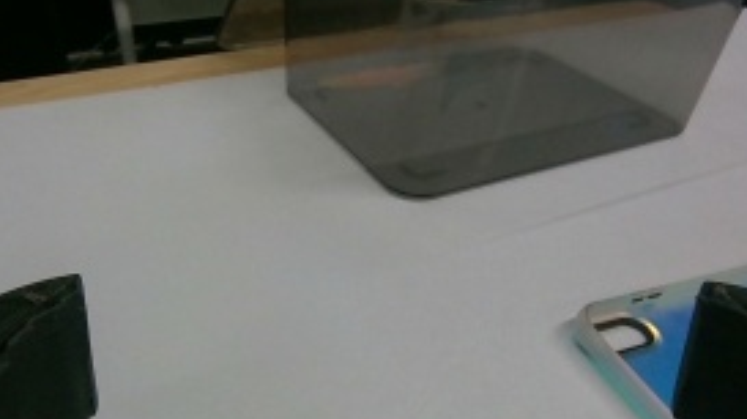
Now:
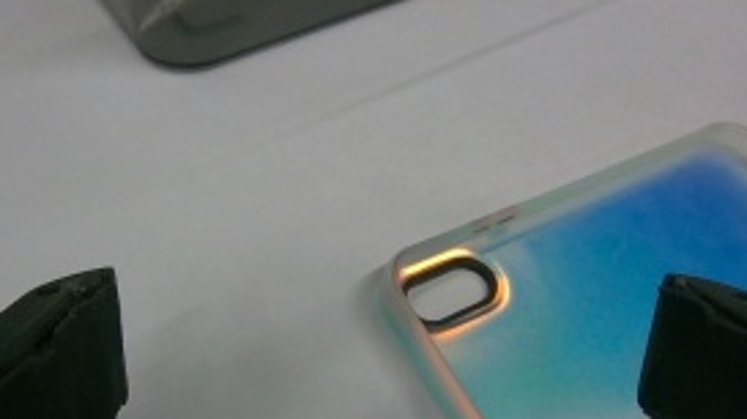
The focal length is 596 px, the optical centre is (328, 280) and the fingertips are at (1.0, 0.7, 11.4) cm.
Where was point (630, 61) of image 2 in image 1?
[729, 211]
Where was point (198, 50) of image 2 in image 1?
[421, 186]
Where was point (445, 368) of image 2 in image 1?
[634, 373]
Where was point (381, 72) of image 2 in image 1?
[548, 207]
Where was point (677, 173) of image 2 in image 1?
out of view
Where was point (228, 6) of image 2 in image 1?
[437, 162]
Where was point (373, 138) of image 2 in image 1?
[550, 244]
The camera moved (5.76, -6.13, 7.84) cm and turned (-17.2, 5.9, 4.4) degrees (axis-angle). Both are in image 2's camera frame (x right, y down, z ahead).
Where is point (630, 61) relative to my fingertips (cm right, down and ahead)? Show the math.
In image 1: (729, 211)
Lens distortion: small
With the camera's turn undone = (729, 211) rotated by (17.2, -5.9, -4.4) degrees = (663, -2)
Disparity in y = -2 − 61 = -63 px
Pixels from centre = -2 − 280 = -282 px
Depth = (focal length × move down − pixels from centre × move ahead) ÷ disparity = (596 × (-6.13) − (-282) × 7.84) ÷ (-63) = (-3653.48 − (-2210.88)) ÷ (-63) = -1442.6 ÷ (-63) = 22.9 cm
Right of the camera = (x − centre x) × depth ÷ focal length = (630 − 328) × 22.9 ÷ 596 = 11.6 cm
Down from the camera = (y − centre y) × depth ÷ focal length = (61 − 280) × 22.9 ÷ 596 = -8.4 cm
From the fingertips = (right, down, depth) − fingertips = (11.6, -8.4, 22.9) − (1.0, 0.7, 11.4) = (10.6, -9.1, 11.5) cm
If I closed now, would that point be between the fingertips? no
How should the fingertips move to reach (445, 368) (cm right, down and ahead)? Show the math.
In image 1: (634, 373)
Lens distortion: small
With the camera's turn undone = (634, 373) rotated by (17.2, -5.9, -4.4) degrees = (560, 172)
Disparity in y = 172 − 368 = -196 px
Pixels from centre = 172 − 280 = -108 px
Depth = (focal length × move down − pixels from centre × move ahead) ÷ disparity = (596 × (-6.13) − (-108) × 7.84) ÷ (-196) = (-3653.48 − (-846.72)) ÷ (-196) = -2806.76 ÷ (-196) = 14.3 cm
Right of the camera = (x − centre x) × depth ÷ focal length = (445 − 328) × 14.3 ÷ 596 = 2.8 cm
Down from the camera = (y − centre y) × depth ÷ focal length = (368 − 280) × 14.3 ÷ 596 = 2.1 cm
From the fingertips = (right, down, depth) − fingertips = (2.8, 2.1, 14.3) − (1.0, 0.7, 11.4) = (1.8, 1.4, 2.9) cm
If I closed now, would that point be between the fingertips? no
